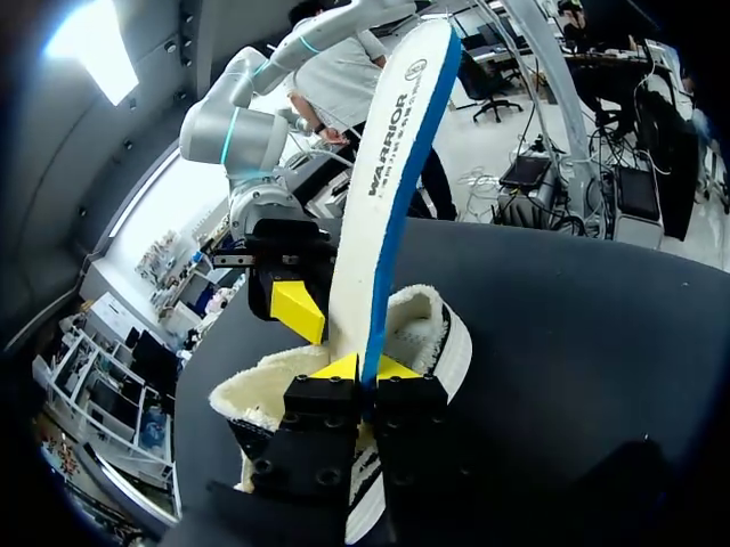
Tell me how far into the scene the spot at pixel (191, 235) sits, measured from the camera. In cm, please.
348.2 cm.
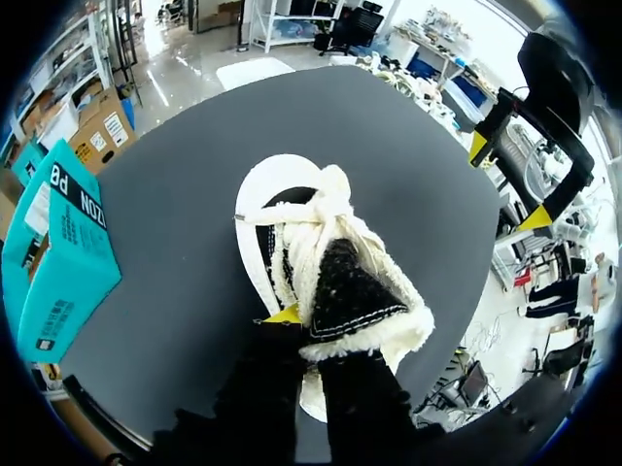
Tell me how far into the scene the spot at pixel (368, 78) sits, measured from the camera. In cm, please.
51.9 cm.
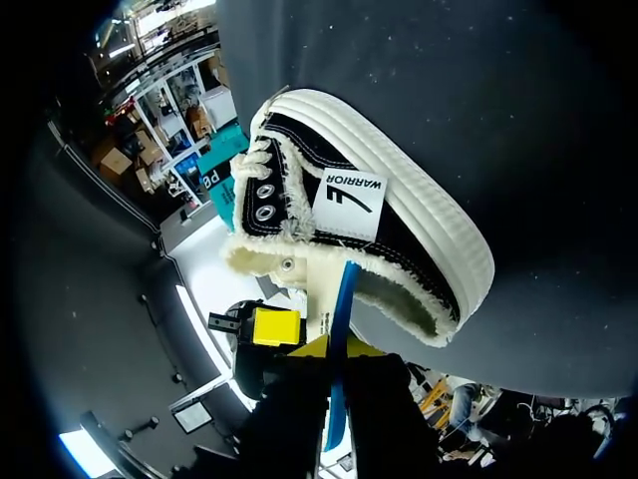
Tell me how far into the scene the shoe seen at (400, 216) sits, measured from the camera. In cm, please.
9.8 cm.
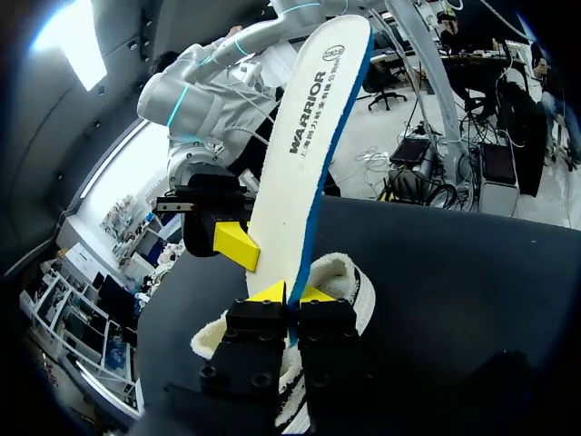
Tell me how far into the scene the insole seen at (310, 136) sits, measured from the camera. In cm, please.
9.7 cm.
